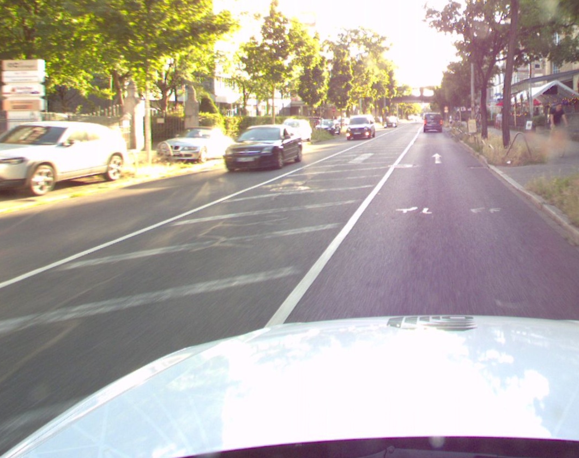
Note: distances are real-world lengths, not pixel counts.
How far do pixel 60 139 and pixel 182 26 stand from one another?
750 cm

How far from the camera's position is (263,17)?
33363mm

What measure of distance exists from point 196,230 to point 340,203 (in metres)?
2.73

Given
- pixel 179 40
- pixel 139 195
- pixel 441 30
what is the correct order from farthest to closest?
pixel 441 30 → pixel 179 40 → pixel 139 195

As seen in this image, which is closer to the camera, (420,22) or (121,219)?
(121,219)

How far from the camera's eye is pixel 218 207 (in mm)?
9771

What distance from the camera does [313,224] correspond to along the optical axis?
786 cm

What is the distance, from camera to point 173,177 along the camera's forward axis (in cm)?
1675

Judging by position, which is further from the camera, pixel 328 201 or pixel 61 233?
pixel 328 201

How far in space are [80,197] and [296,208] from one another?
598cm

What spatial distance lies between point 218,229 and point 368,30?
66.9m

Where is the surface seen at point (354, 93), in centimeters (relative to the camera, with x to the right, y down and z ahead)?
(769, -1567, 6191)

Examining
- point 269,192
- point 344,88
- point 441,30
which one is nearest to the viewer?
point 269,192

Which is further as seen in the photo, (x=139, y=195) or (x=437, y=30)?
(x=437, y=30)

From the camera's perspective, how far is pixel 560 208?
759 cm

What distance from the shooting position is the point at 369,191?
35.5ft

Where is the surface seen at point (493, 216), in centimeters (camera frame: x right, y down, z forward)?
(308, -11, 772)

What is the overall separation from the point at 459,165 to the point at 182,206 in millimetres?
9525

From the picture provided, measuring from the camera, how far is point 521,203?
848 centimetres

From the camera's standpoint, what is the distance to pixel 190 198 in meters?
11.4

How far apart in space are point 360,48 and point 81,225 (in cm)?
6342

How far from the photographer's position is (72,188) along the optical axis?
47.5 ft

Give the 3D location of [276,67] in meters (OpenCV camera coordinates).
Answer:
(-0.71, -8.85, 29.80)
